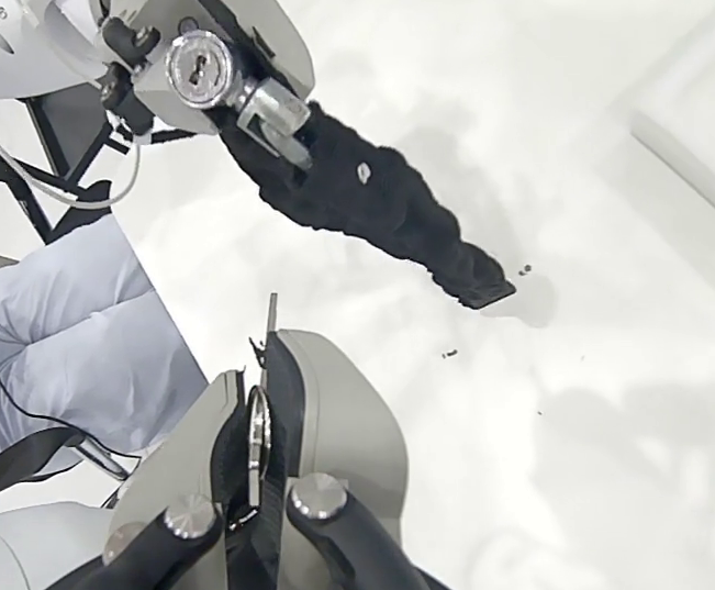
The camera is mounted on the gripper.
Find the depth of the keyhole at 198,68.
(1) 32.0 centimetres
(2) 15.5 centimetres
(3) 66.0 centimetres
2
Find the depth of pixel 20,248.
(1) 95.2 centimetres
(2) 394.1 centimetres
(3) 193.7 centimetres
3
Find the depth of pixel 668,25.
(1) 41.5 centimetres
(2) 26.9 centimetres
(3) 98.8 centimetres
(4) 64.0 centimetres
1
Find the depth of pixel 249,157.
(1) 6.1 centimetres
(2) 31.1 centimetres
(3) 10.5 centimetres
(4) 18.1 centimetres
4
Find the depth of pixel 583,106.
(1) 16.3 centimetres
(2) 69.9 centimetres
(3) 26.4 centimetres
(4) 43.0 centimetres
4
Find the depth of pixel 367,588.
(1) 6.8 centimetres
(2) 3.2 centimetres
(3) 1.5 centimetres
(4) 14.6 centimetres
1
